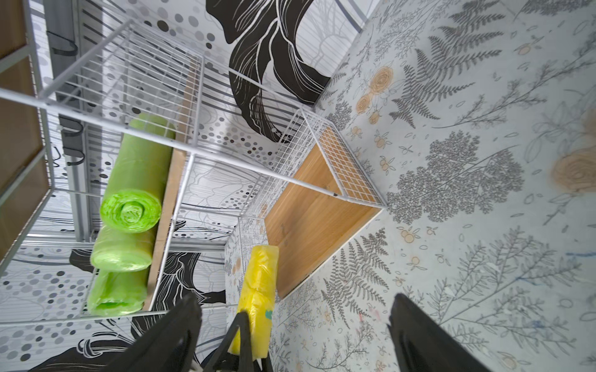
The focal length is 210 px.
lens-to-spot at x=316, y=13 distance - 37.8cm
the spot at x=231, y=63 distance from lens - 41.0cm
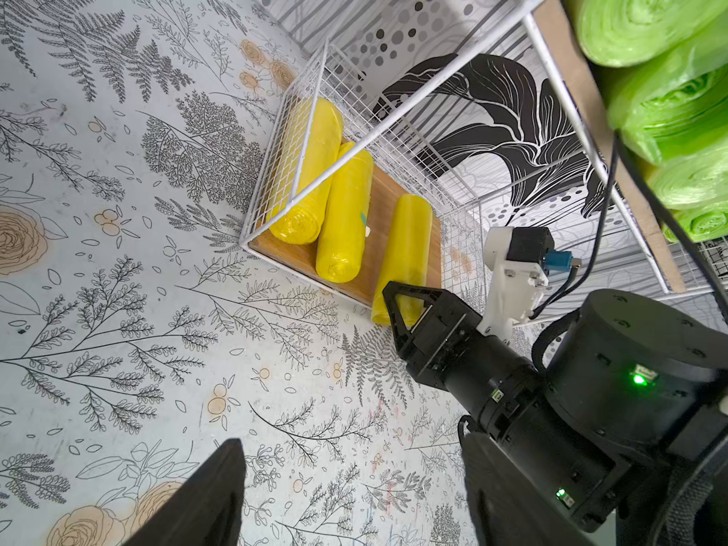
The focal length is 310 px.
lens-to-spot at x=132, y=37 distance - 24.3cm
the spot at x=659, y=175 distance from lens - 17.2cm
